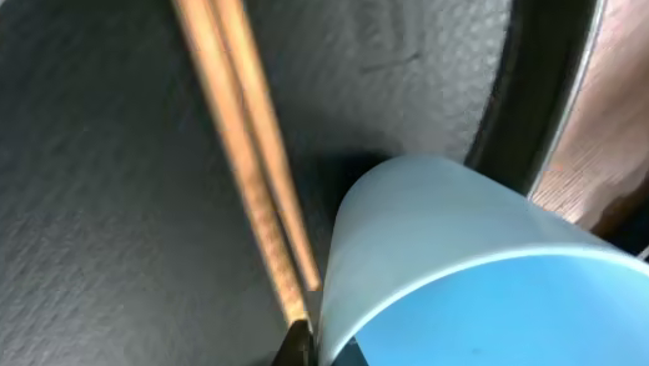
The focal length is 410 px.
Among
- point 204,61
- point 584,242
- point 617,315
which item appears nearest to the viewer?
point 584,242

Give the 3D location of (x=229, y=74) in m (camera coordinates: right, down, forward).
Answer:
(-0.028, -0.032, 0.121)

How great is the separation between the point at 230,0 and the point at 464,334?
12.2cm

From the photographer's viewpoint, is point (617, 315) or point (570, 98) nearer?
point (617, 315)

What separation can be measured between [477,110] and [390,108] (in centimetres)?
3.8

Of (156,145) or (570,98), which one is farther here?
(570,98)

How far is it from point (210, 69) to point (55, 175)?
5.4 cm

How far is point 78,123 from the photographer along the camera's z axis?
11.4 cm

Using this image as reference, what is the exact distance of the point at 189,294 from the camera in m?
0.142

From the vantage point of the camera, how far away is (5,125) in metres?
0.108

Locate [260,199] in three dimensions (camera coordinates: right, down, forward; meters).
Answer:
(-0.022, 0.006, 0.136)

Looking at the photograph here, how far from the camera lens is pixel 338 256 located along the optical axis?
10.4 cm

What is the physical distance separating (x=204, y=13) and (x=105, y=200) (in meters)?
0.063

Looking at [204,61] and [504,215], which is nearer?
[504,215]

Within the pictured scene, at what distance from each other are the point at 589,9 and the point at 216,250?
0.152 metres

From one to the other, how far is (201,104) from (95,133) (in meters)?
0.031

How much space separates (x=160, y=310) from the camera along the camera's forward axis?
0.140 m

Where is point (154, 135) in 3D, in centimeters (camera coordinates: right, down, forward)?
(-5.1, -1.4, 12.2)

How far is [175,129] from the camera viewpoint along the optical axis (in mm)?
123

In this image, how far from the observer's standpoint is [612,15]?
6.76 inches

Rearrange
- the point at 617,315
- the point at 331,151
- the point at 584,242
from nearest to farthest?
the point at 584,242 → the point at 617,315 → the point at 331,151

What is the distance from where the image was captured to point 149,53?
0.114 m

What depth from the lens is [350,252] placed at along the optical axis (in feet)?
0.322
